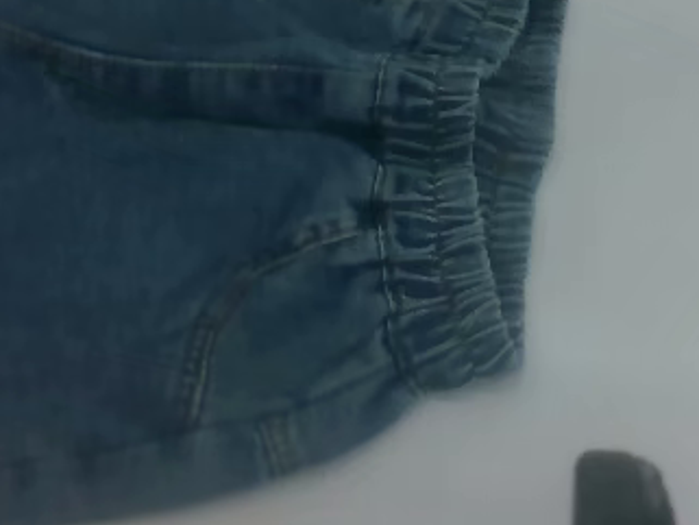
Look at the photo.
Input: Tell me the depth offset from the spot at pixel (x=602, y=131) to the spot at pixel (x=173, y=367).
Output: -8.7 centimetres
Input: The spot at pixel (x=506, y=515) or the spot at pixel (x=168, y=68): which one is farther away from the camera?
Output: the spot at pixel (x=168, y=68)
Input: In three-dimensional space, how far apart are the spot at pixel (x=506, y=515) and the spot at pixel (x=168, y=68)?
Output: 23.0 centimetres
